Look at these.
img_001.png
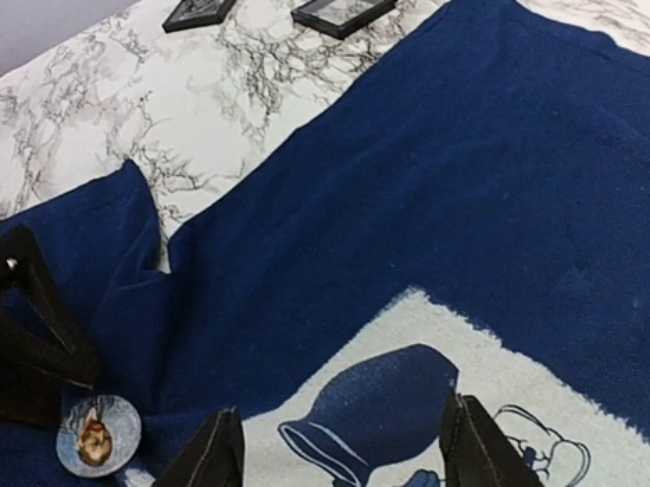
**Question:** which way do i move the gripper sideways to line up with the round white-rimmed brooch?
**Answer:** left

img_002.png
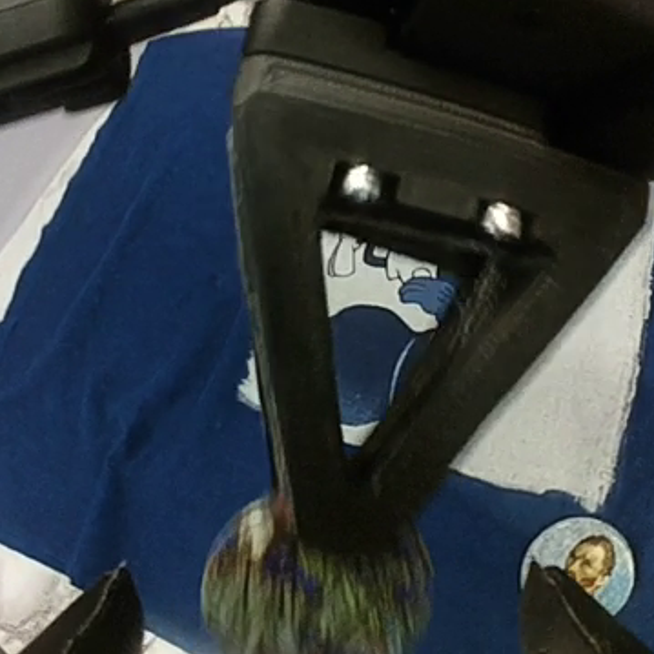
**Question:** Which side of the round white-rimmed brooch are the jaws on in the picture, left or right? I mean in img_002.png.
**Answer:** left

